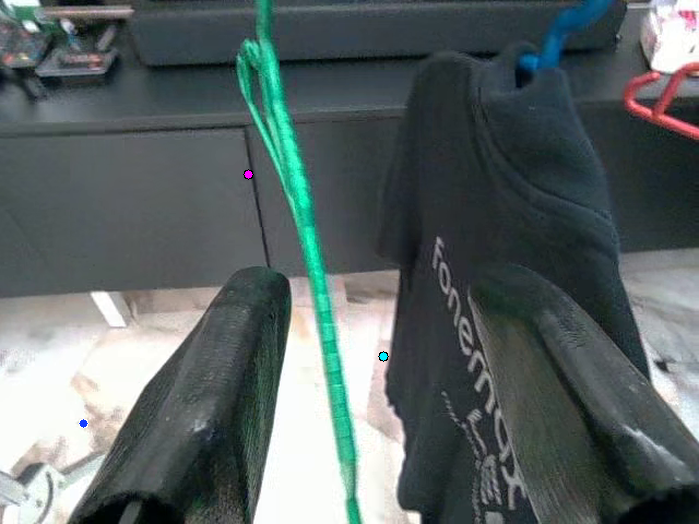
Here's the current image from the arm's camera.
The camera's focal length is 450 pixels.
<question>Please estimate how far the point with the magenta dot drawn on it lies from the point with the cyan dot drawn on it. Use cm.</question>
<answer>51.1 cm</answer>
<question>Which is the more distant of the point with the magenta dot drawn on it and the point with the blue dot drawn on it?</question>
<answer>The point with the blue dot drawn on it is the farther one.</answer>
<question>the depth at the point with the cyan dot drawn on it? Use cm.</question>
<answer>Maybe 97.0 cm.</answer>
